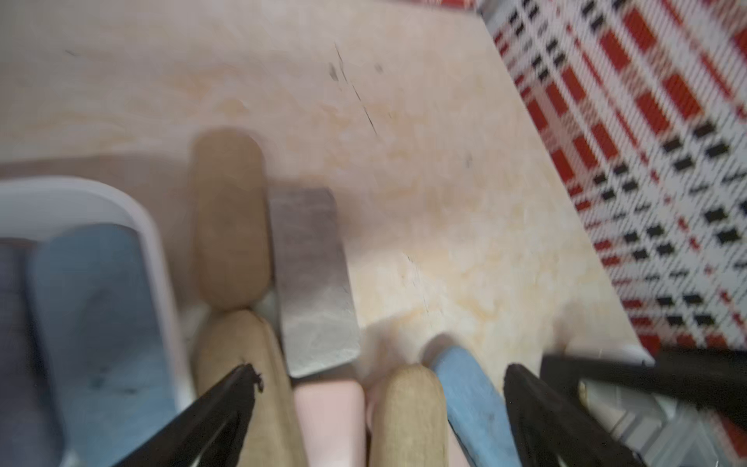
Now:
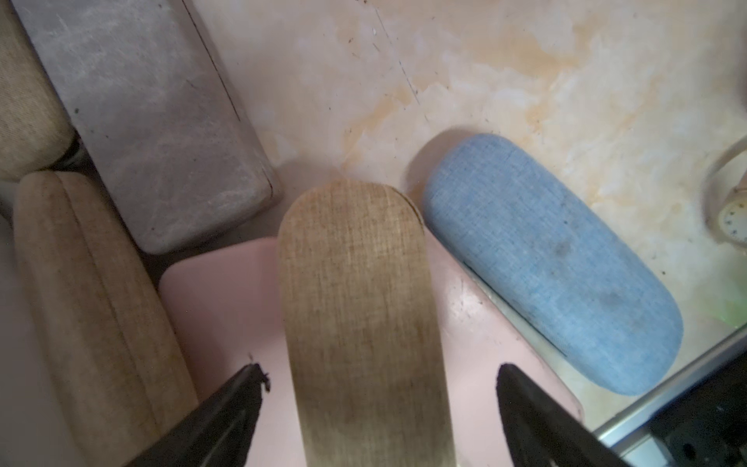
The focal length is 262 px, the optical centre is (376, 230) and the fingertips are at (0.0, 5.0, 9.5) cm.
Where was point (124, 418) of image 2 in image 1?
out of view
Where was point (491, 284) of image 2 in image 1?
[459, 431]
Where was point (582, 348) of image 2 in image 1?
out of view
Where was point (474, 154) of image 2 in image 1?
[457, 357]
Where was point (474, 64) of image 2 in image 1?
[454, 305]
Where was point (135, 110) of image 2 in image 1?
[314, 293]
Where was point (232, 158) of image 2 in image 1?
[354, 332]
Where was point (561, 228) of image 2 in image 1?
[490, 406]
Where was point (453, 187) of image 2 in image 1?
[447, 371]
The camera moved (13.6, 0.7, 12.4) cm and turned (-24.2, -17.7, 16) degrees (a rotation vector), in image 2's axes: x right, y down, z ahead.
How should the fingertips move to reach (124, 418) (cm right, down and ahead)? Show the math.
In image 1: out of view, so can't triangulate
Depth ≈ 9.9 cm
Right of the camera ≈ -9.5 cm
Down from the camera ≈ 6.6 cm
From the fingertips = (right, down, depth) − fingertips = (-9.5, 6.6, 9.9) − (0.0, 5.0, 9.5) = (-9.5, 1.6, 0.4) cm
Would closing now pinch that exact spot? no
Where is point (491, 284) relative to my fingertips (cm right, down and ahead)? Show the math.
In image 1: (459, 431)
Lens distortion: small
Corrected for the turn = (459, 431) rotated by (24.2, 17.7, -16) degrees = (573, 273)
Shift in x = 573 − 491 = 82 px
Pixels from centre = 573 − 376 = 197 px
Depth = (focal length × move right − pixels from centre × move ahead) ÷ shift = (262 × 13.6 − 197 × 12.4) ÷ 82 = (3563.2 − 2442.8) ÷ 82 = 1120.4 ÷ 82 = 13.7 cm
Right of the camera ≈ 6.0 cm
Down from the camera ≈ 2.6 cm
From the fingertips = (right, down, depth) − fingertips = (6.0, 2.6, 13.7) − (0.0, 5.0, 9.5) = (6.0, -2.4, 4.2) cm
Would closing now pinch that exact spot? no
